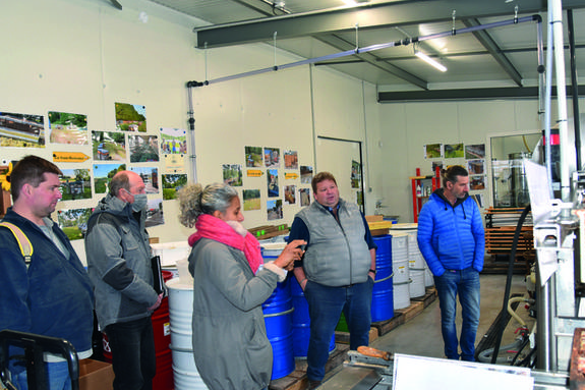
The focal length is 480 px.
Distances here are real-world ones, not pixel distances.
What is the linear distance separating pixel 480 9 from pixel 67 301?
5.04 meters

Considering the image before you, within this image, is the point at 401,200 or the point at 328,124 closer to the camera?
the point at 328,124

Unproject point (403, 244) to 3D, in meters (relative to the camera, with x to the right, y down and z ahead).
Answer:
(1.30, 0.58, 5.50)

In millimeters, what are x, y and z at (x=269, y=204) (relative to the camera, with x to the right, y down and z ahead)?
(-360, 146, 7577)

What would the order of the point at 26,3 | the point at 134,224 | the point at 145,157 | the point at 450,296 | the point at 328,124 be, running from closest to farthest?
the point at 134,224, the point at 450,296, the point at 26,3, the point at 145,157, the point at 328,124

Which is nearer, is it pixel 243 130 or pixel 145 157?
pixel 145 157

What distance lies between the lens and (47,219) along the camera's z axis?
2501mm

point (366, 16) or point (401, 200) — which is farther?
point (401, 200)

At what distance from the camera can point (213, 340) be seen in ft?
7.60

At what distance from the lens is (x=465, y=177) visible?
3.87 meters

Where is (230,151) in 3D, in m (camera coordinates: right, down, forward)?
(-0.87, -0.62, 6.86)

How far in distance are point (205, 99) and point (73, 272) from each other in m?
4.40

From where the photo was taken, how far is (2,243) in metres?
2.15

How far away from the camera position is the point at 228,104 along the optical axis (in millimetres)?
6910

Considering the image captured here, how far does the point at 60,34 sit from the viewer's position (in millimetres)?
4877

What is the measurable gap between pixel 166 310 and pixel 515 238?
2.56 meters

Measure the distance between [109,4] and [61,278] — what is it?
4.00 meters

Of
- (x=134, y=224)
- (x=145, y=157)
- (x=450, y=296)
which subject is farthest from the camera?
(x=145, y=157)

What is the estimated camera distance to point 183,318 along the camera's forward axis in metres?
3.33

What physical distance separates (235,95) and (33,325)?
526 cm

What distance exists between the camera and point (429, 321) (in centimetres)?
561

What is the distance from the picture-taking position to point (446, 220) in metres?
3.82

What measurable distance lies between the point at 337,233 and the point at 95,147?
2.91 m
